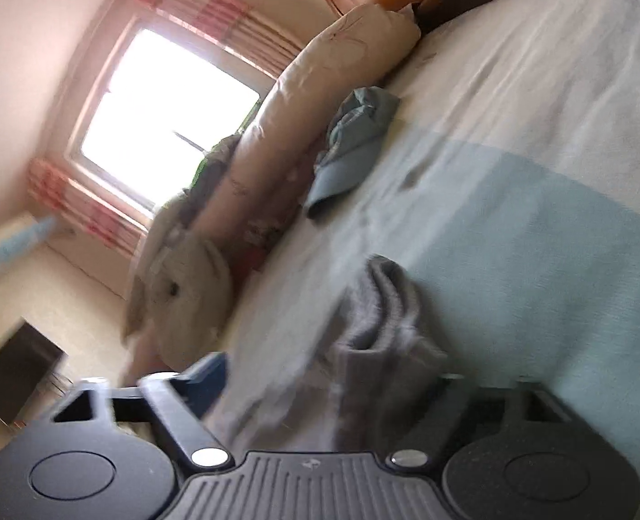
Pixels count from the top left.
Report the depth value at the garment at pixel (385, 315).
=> About 13.6 centimeters
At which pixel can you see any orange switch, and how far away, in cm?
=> No orange switch visible
